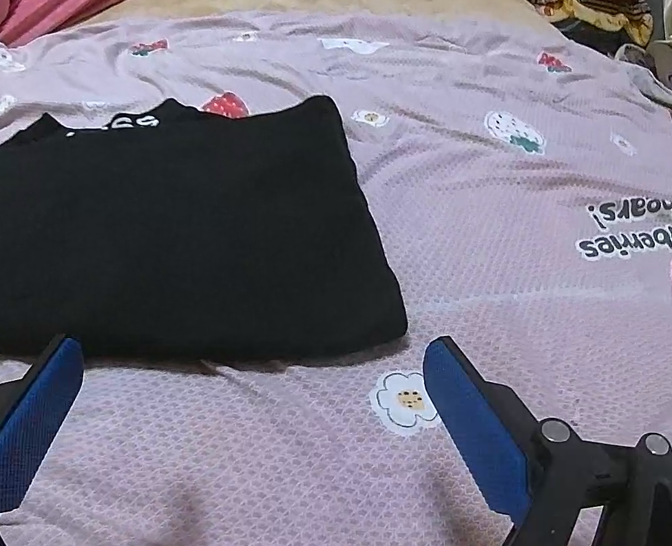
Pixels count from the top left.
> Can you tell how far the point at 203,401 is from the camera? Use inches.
7.4 inches or so.
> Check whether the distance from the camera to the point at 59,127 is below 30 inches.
Yes
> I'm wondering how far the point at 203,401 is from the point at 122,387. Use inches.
Just about 1.6 inches.
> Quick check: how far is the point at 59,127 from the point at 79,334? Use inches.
I'd say 10.0 inches.
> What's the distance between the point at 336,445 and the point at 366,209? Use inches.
approx 5.4 inches
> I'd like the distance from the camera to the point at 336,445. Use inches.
Close to 7.0 inches.
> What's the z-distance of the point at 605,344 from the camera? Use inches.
The depth is 8.3 inches.
